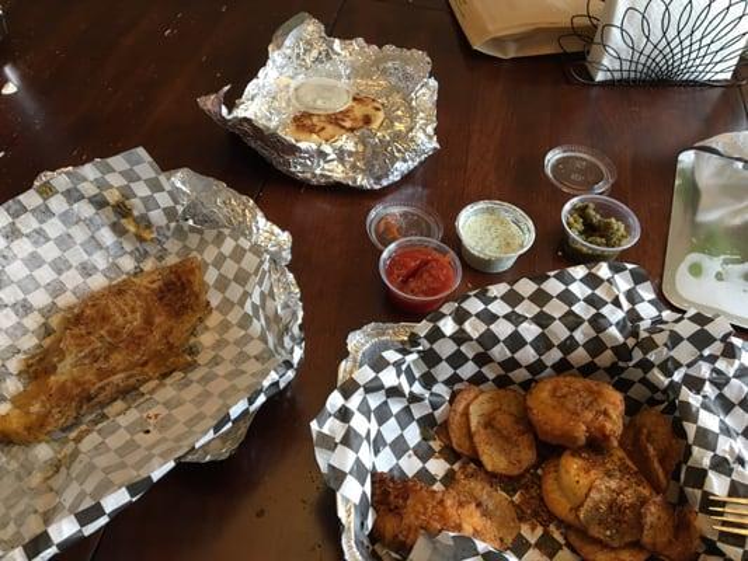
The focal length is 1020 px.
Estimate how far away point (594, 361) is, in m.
0.726
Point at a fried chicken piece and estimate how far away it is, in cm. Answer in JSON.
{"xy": [442, 509], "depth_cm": 65.1}
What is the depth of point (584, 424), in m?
0.681
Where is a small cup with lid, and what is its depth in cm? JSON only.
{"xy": [493, 234], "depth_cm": 83.6}
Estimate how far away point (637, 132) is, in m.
0.985
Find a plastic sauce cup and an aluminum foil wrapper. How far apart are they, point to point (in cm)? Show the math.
Plastic sauce cup: at (411, 299), depth ~ 77.3 cm
Aluminum foil wrapper: at (364, 79), depth ~ 100.6 cm
Difference across the image ~ 21.7 cm
Depth difference = 100.6 - 77.3 = 23.3 cm
Total distance = sqrt(difference across the image**2 + depth difference**2) = sqrt(21.7**2 + 23.3**2) = 31.8 cm
